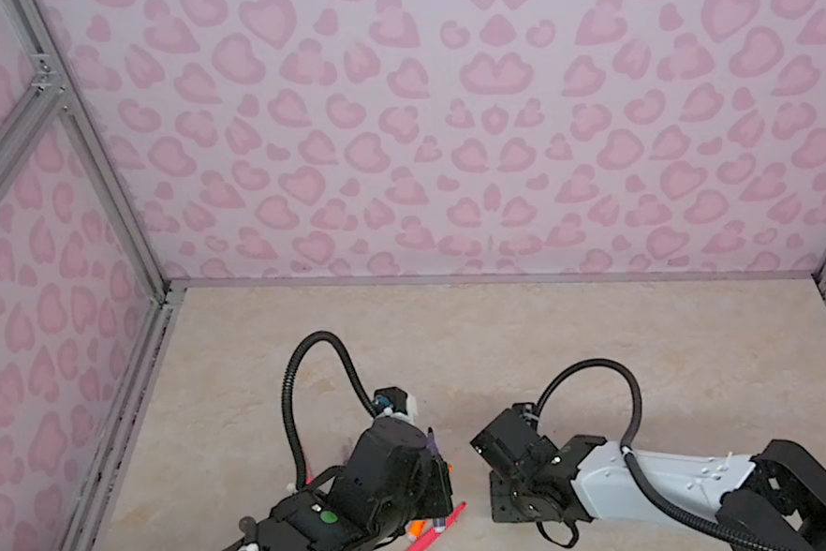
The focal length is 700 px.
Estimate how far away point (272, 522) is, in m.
0.59
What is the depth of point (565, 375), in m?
0.87
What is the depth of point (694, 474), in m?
0.57
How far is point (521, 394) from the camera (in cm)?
108.3
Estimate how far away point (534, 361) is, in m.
1.12
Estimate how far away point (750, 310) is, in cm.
119.6
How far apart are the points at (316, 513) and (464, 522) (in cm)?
36.5
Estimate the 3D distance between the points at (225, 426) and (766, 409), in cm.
81.7
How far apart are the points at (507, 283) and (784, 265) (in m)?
0.50
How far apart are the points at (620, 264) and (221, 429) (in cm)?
72.7
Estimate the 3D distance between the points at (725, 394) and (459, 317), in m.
0.44
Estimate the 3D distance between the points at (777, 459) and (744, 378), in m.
0.60
